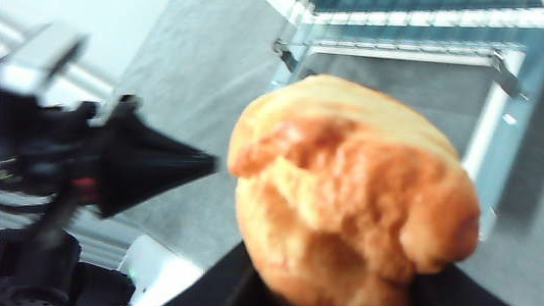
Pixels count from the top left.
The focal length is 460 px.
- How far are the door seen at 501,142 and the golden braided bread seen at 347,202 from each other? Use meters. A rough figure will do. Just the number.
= 0.27
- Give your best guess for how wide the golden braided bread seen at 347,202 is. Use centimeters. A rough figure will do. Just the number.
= 5
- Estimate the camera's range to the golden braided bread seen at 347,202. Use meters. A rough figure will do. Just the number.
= 0.08
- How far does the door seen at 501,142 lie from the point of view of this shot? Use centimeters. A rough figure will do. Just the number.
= 32
